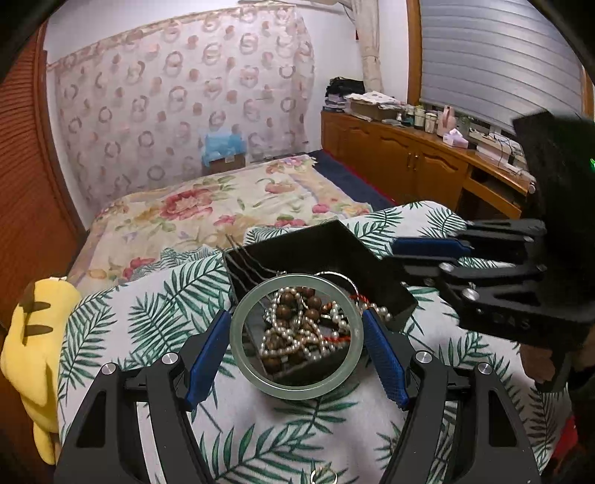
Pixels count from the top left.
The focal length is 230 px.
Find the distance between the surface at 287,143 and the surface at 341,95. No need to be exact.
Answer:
70cm.
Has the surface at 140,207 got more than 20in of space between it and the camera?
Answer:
Yes.
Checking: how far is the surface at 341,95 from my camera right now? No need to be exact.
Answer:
167cm.
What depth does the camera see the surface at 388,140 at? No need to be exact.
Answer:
138cm.
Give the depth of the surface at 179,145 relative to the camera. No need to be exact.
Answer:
158cm.
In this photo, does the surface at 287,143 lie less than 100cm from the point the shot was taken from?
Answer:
No.
